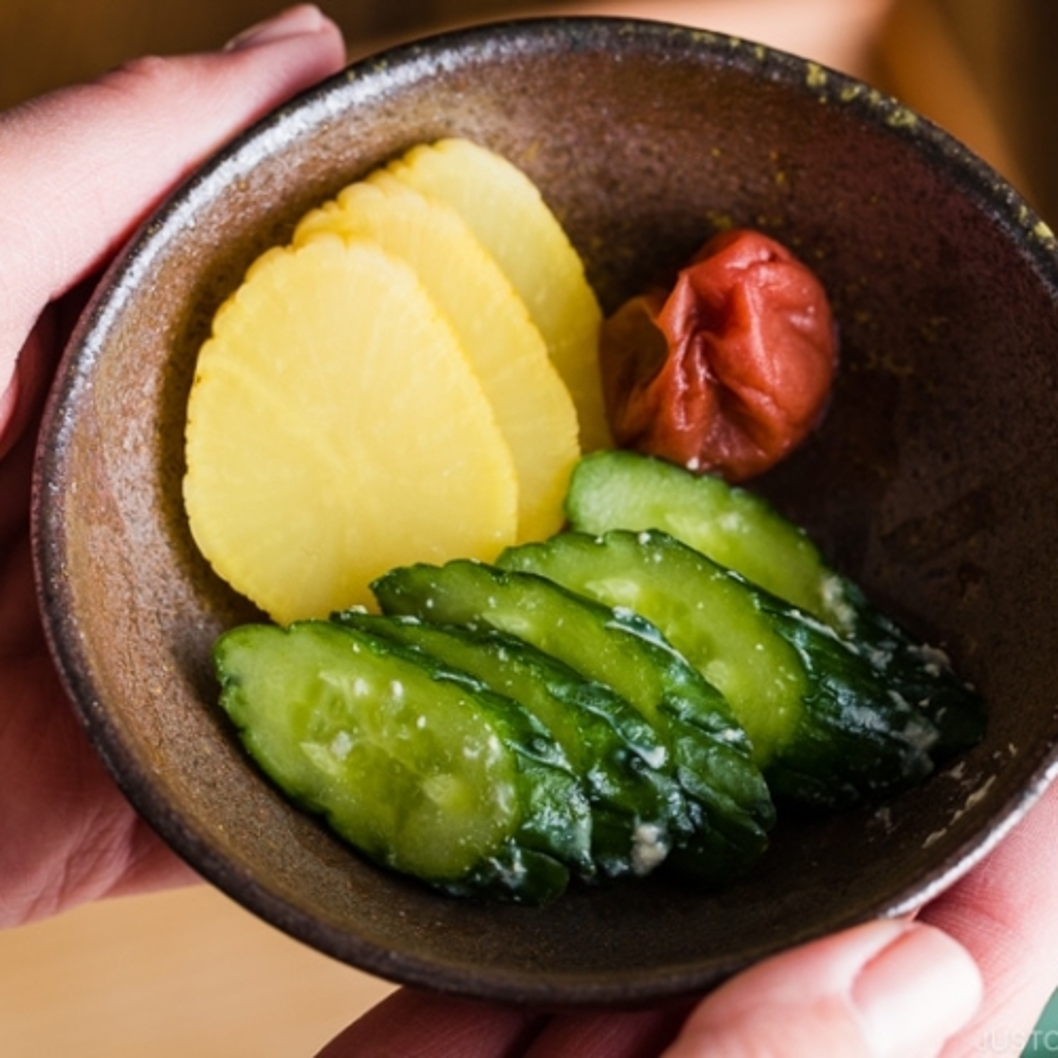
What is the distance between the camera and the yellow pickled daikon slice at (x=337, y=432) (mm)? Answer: approximately 245 mm
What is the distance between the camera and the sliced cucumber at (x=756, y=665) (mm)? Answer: approximately 235 mm
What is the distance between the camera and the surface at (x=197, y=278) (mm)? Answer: approximately 247 mm
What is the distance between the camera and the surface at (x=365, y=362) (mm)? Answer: approximately 245 mm
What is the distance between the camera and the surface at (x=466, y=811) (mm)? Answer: approximately 223 mm
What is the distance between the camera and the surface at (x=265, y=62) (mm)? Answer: approximately 261 mm
